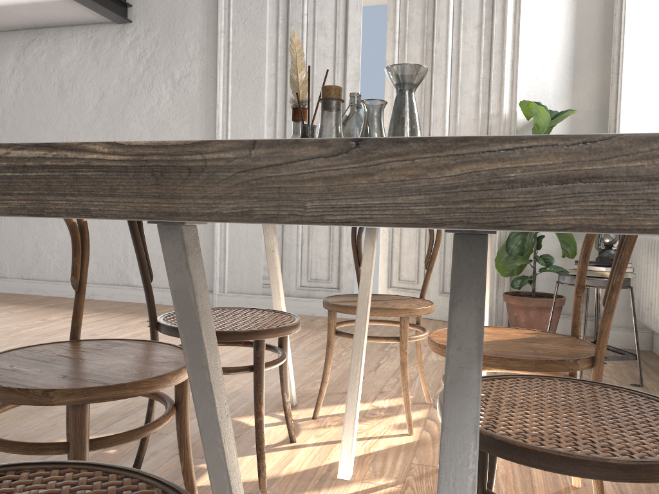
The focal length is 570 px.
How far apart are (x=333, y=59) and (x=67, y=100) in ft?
8.24

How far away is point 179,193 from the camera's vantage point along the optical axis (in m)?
0.21

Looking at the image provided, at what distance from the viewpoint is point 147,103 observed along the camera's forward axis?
4.97 metres

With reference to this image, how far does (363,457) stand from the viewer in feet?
6.04

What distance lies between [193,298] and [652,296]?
9.72 ft

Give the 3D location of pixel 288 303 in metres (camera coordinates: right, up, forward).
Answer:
(-0.33, -0.42, 4.65)

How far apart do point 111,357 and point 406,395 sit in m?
1.15

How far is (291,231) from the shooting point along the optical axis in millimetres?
4674

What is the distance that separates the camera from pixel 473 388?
576 mm

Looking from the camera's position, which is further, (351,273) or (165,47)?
(165,47)

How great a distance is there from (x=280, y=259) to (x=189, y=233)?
13.1 ft

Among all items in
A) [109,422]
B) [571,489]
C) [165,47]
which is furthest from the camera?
[165,47]

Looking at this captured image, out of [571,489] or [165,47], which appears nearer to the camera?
[571,489]

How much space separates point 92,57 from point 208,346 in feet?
16.7

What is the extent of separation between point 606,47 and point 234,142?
445 cm

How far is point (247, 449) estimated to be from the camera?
187 centimetres

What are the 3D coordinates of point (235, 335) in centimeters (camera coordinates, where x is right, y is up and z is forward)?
(-26, -23, 156)

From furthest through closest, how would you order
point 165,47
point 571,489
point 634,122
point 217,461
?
point 165,47, point 634,122, point 571,489, point 217,461

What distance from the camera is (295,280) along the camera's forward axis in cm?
468

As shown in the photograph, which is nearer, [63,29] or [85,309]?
[85,309]

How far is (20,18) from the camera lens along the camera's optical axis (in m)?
5.00

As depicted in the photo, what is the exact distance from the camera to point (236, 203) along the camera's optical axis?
203mm

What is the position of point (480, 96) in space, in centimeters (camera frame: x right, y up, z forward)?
(113, 117, 428)
